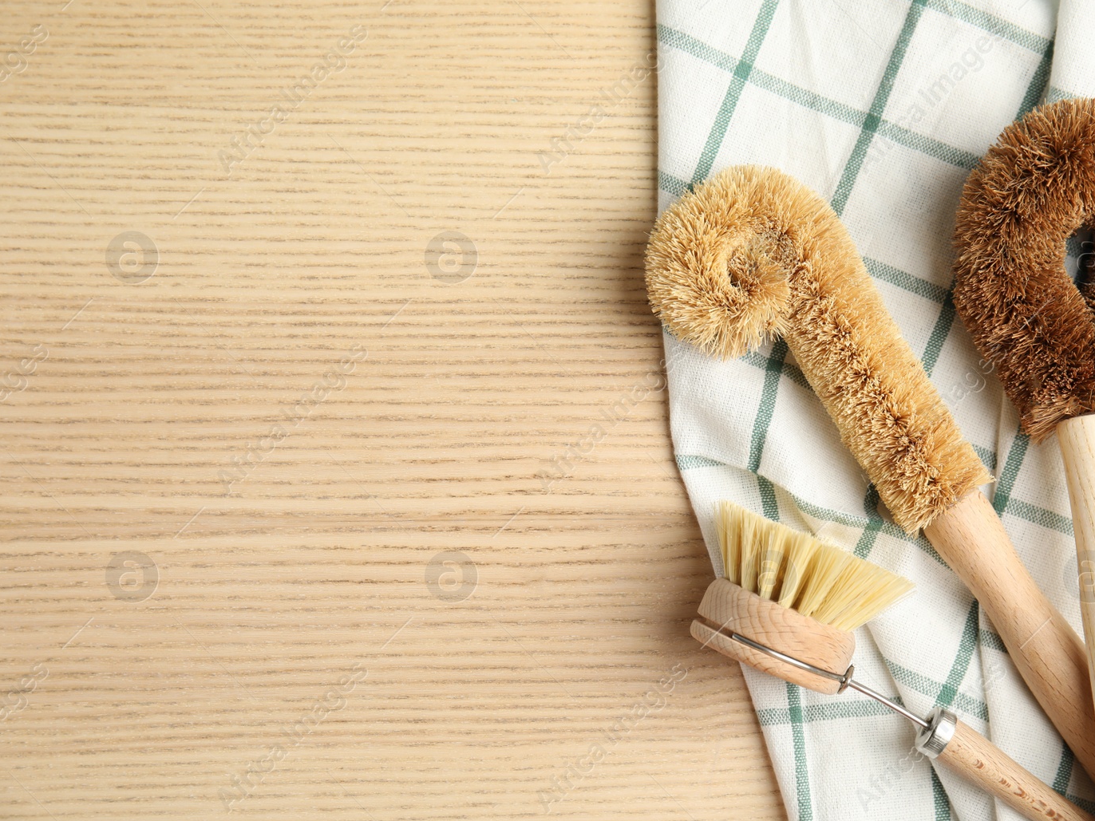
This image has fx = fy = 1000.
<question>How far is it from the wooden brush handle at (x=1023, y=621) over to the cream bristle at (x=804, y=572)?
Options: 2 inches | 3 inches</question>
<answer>3 inches</answer>
